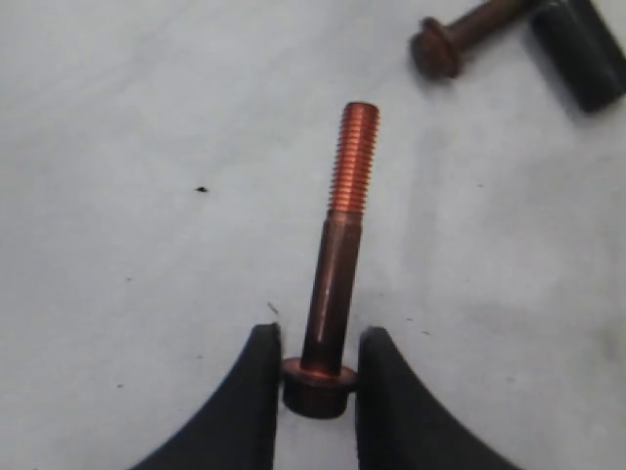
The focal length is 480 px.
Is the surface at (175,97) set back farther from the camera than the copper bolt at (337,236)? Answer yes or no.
Yes.
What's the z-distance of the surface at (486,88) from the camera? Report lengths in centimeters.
16.0 centimeters.
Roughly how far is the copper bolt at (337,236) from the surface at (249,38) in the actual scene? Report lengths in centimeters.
9.3 centimeters.
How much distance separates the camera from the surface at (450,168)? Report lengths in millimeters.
163 millimeters.
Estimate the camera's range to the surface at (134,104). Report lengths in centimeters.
17.0 centimeters.
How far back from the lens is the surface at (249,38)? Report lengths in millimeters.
165 millimeters.
